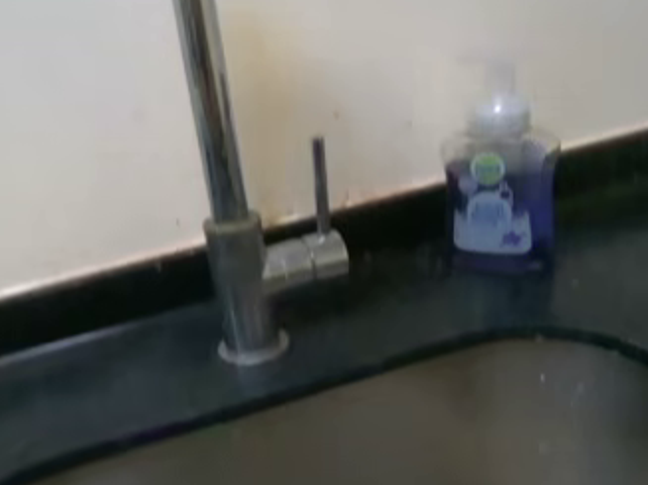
Prompt: What is the distance between the camera and the point at x=108, y=442, in inches?
Response: 14.1

Prompt: Need depth of the point at x=224, y=34 from the camera. Report lengths in inches.
Response: 18.9

Prompt: The point at x=472, y=432 — depth, in inches?
Response: 18.0

Prompt: farther from camera: the point at x=397, y=40 or the point at x=450, y=396?
Response: point at x=397, y=40

